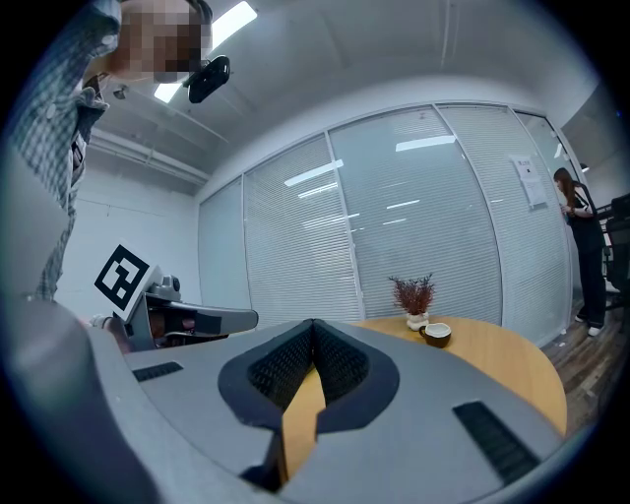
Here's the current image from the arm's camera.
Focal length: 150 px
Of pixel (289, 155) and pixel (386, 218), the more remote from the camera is pixel (289, 155).
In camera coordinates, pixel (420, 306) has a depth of 0.55 m.
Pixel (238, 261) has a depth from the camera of 1.44 m.
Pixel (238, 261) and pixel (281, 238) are 0.58 m apart.
